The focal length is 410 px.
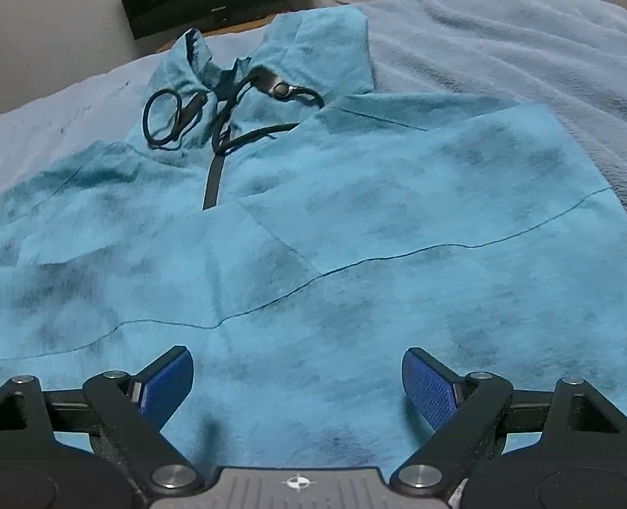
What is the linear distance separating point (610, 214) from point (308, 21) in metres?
0.379

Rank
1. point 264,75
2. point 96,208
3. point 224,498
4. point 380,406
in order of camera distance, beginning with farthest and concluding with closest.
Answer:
point 264,75 > point 96,208 > point 380,406 > point 224,498

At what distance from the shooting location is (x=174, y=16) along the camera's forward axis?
1671 mm

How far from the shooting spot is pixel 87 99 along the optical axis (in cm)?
53.4

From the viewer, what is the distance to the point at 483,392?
3.40 inches

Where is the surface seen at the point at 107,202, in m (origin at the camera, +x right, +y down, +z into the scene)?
(-0.150, -0.038, 0.280)

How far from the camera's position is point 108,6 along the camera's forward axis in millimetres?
1724

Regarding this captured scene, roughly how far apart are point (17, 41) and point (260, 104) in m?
2.451

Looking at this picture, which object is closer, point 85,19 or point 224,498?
point 224,498

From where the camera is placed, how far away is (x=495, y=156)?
8.95 inches

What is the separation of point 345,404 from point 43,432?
0.117 metres

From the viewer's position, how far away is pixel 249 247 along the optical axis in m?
0.216

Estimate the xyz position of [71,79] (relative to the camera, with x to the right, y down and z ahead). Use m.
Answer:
(-1.357, -1.000, 1.951)

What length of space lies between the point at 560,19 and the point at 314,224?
0.466 meters

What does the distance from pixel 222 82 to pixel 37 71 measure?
7.562 ft

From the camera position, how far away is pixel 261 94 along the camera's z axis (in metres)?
0.368

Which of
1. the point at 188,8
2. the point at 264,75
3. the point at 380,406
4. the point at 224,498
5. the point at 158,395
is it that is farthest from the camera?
the point at 188,8

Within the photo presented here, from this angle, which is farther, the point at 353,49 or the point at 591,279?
the point at 353,49

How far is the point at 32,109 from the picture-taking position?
0.588m

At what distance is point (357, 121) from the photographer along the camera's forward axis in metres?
0.302

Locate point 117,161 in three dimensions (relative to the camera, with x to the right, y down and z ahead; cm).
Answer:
(-16.0, -7.7, 31.4)

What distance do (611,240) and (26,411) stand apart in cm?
24.8

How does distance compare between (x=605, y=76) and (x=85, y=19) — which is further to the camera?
(x=85, y=19)
